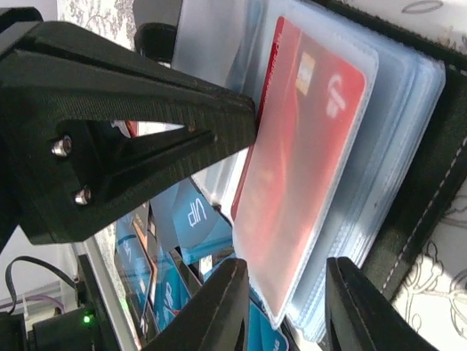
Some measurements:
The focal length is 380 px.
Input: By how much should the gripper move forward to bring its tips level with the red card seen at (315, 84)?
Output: about 3.2 centimetres
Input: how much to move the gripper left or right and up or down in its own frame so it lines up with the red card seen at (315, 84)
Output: right: 0.6 centimetres, then up: 4.0 centimetres
